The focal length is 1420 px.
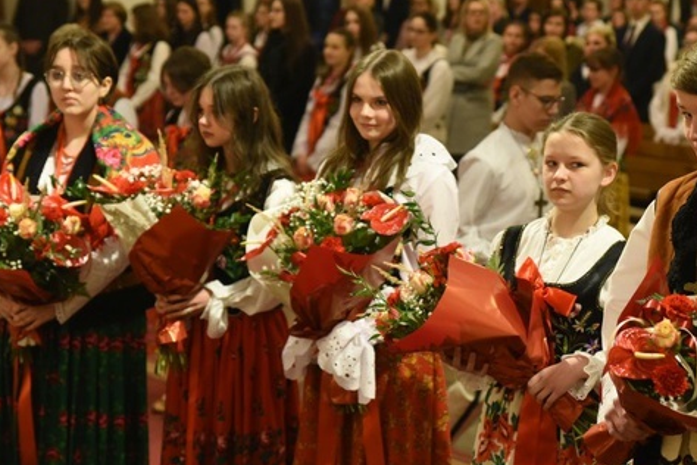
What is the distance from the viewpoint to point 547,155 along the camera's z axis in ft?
10.9

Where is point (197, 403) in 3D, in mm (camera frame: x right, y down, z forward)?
(-409, 465, 3866)

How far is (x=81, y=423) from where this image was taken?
160 inches

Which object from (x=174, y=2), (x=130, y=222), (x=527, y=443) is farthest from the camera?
(x=174, y=2)

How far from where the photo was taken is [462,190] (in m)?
4.67

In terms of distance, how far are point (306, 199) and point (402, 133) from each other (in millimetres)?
321

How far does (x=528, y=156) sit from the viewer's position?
15.8 ft

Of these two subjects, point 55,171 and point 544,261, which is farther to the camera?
point 55,171

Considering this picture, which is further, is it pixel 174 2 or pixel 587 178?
pixel 174 2

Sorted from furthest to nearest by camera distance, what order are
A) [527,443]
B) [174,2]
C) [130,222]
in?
[174,2] → [130,222] → [527,443]

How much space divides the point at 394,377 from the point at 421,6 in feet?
28.9

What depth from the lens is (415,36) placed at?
28.2 feet

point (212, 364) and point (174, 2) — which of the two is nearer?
point (212, 364)

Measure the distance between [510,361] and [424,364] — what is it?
1.70 ft

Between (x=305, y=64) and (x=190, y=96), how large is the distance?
16.9 ft

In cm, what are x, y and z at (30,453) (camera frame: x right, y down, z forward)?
(-90, 63, 405)

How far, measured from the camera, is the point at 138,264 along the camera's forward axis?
12.4 ft

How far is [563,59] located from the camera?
827 centimetres

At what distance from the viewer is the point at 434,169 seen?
362cm

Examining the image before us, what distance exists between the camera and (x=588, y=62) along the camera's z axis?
6.95 meters

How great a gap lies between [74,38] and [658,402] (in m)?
2.27

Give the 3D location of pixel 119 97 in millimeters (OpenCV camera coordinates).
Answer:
(-1167, -687, 7270)

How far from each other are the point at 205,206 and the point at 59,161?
61cm
